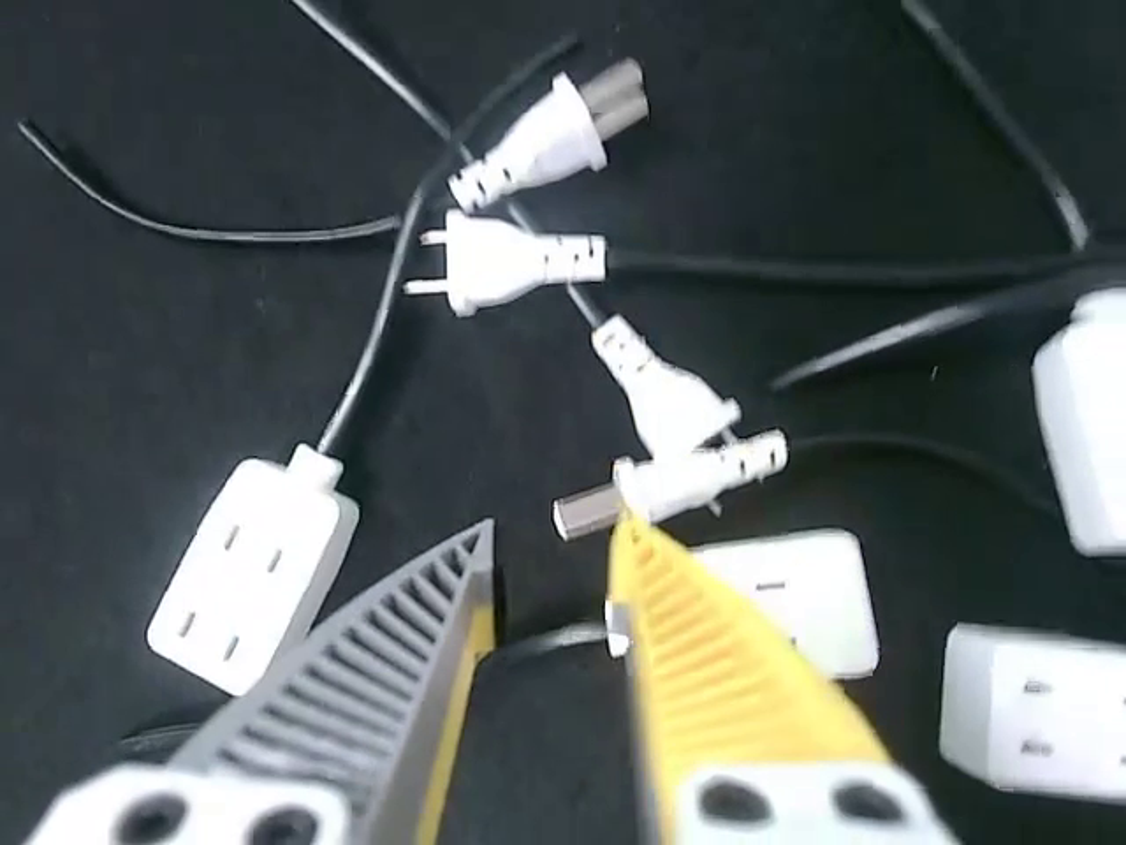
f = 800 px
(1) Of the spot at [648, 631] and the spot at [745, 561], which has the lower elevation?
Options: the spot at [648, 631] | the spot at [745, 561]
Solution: the spot at [745, 561]
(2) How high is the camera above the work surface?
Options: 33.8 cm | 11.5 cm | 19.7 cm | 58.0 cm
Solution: 19.7 cm
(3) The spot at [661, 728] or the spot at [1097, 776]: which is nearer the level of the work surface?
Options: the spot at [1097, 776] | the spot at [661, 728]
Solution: the spot at [1097, 776]
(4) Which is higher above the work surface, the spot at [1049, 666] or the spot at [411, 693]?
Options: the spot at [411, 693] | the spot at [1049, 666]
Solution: the spot at [411, 693]
